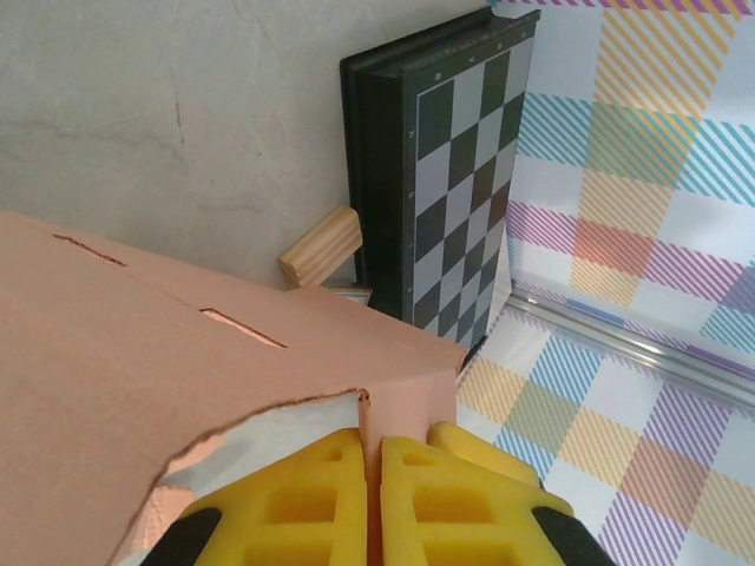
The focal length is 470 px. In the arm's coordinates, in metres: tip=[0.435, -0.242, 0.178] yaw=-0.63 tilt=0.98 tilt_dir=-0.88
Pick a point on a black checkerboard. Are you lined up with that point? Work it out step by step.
Black checkerboard: at (433, 99)
Spot straight below the gripper: (12, 236)
Error right in the picture ≈ 0.210 m
Error up in the picture ≈ 0.004 m
Picture right, in the arm's axes = (cos(yaw), sin(yaw)) = (cos(-0.63), sin(-0.63)) = (0.808, -0.589)
Picture up, in the arm's axes = (-sin(yaw), cos(yaw)) = (0.589, 0.808)
Move = error right × picture right + error up × picture up = 0.210 × (0.808, -0.589) + 0.004 × (0.589, 0.808) = (0.172, -0.120) m
Goal = tip + move = (0.435, -0.242) + (0.172, -0.120) = (0.607, -0.362) m
Distance to move = √(0.172² + (-0.120)²) = 0.210 m
Lined up (within 0.02 m)? 0.210 ≥ 0.02, so no
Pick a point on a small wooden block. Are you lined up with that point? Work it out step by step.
Small wooden block: at (326, 247)
Spot straight below the gripper: (12, 236)
Error right in the picture ≈ 0.141 m
Error up in the picture ≈ -0.073 m
Picture right, in the arm's axes = (cos(yaw), sin(yaw)) = (cos(-0.63), sin(-0.63)) = (0.808, -0.589)
Picture up, in the arm's axes = (-sin(yaw), cos(yaw)) = (0.589, 0.808)
Move = error right × picture right + error up × picture up = 0.141 × (0.808, -0.589) + (-0.073) × (0.589, 0.808) = (0.071, -0.142) m
Goal = tip + move = (0.435, -0.242) + (0.071, -0.142) = (0.506, -0.384) m
Distance to move = √(0.071² + (-0.142)²) = 0.159 m
Lined up (within 0.02 m)? 0.159 ≥ 0.02, so no
